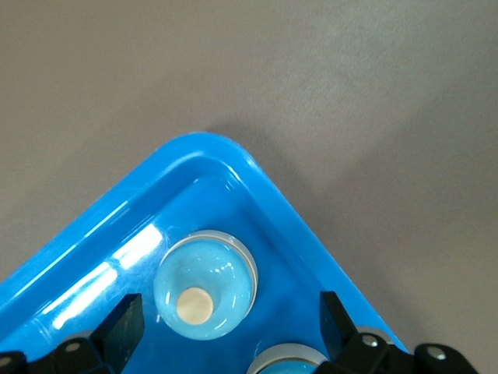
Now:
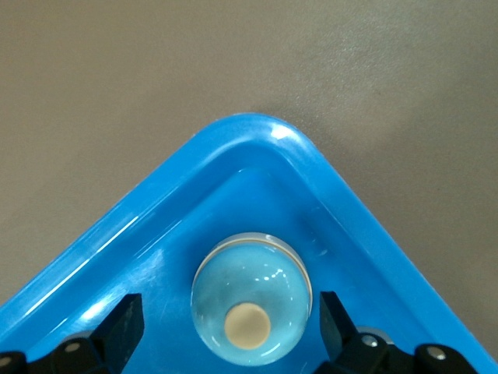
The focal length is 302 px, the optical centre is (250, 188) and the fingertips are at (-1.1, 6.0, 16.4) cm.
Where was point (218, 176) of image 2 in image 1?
[180, 182]
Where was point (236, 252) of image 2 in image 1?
[193, 246]
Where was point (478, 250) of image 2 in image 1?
[399, 249]
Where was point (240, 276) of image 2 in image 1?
[192, 265]
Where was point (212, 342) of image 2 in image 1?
[167, 318]
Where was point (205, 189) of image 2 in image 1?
[169, 193]
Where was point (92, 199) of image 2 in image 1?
[76, 198]
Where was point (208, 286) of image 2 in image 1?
[167, 272]
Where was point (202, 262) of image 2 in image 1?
[167, 253]
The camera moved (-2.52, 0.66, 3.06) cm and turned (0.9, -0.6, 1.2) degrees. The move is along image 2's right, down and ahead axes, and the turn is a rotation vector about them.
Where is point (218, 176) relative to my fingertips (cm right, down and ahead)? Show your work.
In image 1: (180, 182)
Lens distortion: small
Without the rotation = (180, 182) rotated by (-0.9, 0.6, -1.2) degrees = (183, 188)
Disparity in x = 183 − 218 = -35 px
Pixels from centre = 183 − 250 = -67 px
Depth = (focal length × move right − pixels from centre × move ahead) / disparity = (302 × (-2.52) − (-67) × 3.06) / (-35) = (-761.04 − (-205.02)) / (-35) = -556.02 / (-35) = 15.9 cm
Right of the camera = (x − centre x) × depth / focal length = (218 − 250) × 15.9 / 302 = -1.7 cm
Down from the camera = (y − centre y) × depth / focal length = (176 − 188) × 15.9 / 302 = -0.6 cm
From the fingertips = (right, down, depth) − fingertips = (-1.7, -0.6, 15.9) − (-1.1, 6.0, 16.4) = (-0.6, -6.6, -0.5) cm
Would closing now pinch that exact spot? no
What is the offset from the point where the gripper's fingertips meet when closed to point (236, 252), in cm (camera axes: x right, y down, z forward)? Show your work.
In image 1: (193, 246)
Lens distortion: small
Without the rotation = (193, 246) rotated by (-0.9, 0.6, -1.2) degrees = (197, 252)
Disparity in x = 197 − 236 = -39 px
Pixels from centre = 197 − 250 = -53 px
Depth = (focal length × move right − pixels from centre × move ahead) / disparity = (302 × (-2.52) − (-53) × 3.06) / (-39) = (-761.04 − (-162.18)) / (-39) = -598.86 / (-39) = 15.4 cm
Right of the camera = (x − centre x) × depth / focal length = (236 − 250) × 15.4 / 302 = -0.7 cm
Down from the camera = (y − centre y) × depth / focal length = (252 − 188) × 15.4 / 302 = 3.3 cm
From the fingertips = (right, down, depth) − fingertips = (-0.7, 3.3, 15.4) − (-1.1, 6.0, 16.4) = (0.4, -2.7, -1.0) cm
Would closing now pinch that exact spot? no
